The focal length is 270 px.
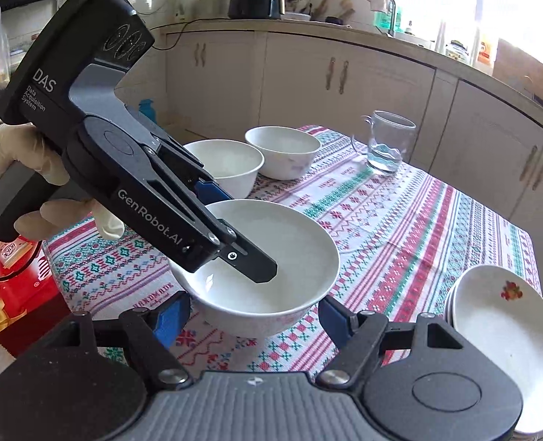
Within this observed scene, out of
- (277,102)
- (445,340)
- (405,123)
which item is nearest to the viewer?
(445,340)

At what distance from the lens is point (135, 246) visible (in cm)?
25.2

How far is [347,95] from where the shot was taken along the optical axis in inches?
38.60

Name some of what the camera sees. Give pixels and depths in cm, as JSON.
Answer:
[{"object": "striped tablecloth", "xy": [393, 231], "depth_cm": 32.0}]

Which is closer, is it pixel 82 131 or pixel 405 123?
pixel 82 131

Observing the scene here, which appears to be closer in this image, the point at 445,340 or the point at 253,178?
the point at 445,340

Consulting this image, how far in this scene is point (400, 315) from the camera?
0.219m

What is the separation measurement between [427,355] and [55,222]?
18.5 centimetres

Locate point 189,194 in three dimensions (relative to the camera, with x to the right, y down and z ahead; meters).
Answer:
(-0.038, -0.012, 0.123)

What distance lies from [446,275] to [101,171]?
12.94 inches

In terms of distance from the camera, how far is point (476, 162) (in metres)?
0.759

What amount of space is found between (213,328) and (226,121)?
1.436 meters

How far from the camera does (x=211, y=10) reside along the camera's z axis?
1.230m

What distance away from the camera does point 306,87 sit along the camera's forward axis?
1072mm

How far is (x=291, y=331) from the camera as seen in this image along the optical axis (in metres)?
0.198

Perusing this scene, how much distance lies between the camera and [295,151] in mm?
416

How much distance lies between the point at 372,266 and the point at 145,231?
0.230m

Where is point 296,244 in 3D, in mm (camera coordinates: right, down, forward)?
(16, 16, 180)
